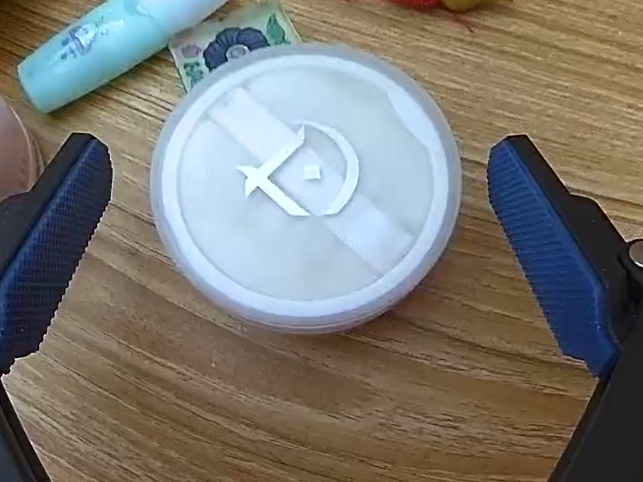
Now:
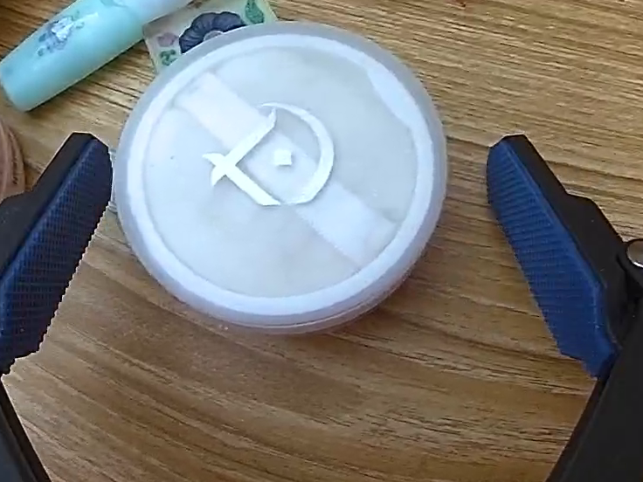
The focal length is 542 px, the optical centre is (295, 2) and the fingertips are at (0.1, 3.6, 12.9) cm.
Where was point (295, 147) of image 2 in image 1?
[323, 162]
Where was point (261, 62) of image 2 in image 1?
[290, 80]
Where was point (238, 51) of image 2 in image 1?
[268, 69]
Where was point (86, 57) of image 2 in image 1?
[109, 63]
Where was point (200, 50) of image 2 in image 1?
[230, 66]
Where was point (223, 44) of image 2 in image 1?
[253, 62]
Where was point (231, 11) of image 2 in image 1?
[253, 27]
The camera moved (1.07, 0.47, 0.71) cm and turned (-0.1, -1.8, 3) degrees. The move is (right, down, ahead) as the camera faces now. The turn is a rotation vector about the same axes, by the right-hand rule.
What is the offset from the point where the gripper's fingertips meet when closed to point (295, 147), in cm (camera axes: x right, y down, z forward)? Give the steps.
Match in image 1: (323, 162)
Lens distortion: small
Without the rotation = (323, 162) rotated by (0.1, 1.8, -3) degrees = (348, 159)
Parallax in x = 348 - 295 = 53 px
Pixels from centre = 348 - 295 = 53 px
Depth = (focal length * move right - pixels from centre * move ahead) / parallax = (542 * 1.07 - 53 * 0.71) / 53 = (579.94 - 37.63) / 53 = 542.31 / 53 = 10.2 cm
Right of the camera = (x - centre x) * depth / focal length = (295 - 295) * 10.2 / 542 = 0.0 cm
Down from the camera = (y - centre y) * depth / focal length = (147 - 2) * 10.2 / 542 = 2.7 cm
Offset = (right, down, depth) - fingertips = (0.0, 2.7, 10.2) - (0.1, 3.6, 12.9) = (-0.1, -0.9, -2.7) cm
Would the fingertips close on that exact spot? maybe
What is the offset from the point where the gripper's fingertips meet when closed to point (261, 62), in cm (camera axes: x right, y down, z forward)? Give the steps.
Match in image 1: (290, 80)
Lens distortion: small
Without the rotation = (290, 80) rotated by (0.1, 1.8, -3) degrees = (311, 79)
Parallax in x = 311 - 261 = 50 px
Pixels from centre = 311 - 295 = 16 px
Depth = (focal length * move right - pixels from centre * move ahead) / parallax = (542 * 1.07 - 16 * 0.71) / 50 = (579.94 - 11.36) / 50 = 568.58 / 50 = 11.4 cm
Right of the camera = (x - centre x) * depth / focal length = (261 - 295) * 11.4 / 542 = -0.7 cm
Down from the camera = (y - centre y) * depth / focal length = (62 - 2) * 11.4 / 542 = 1.3 cm
Offset = (right, down, depth) - fingertips = (-0.7, 1.3, 11.4) - (0.1, 3.6, 12.9) = (-0.8, -2.3, -1.5) cm
Would the fingertips close on that exact spot? no
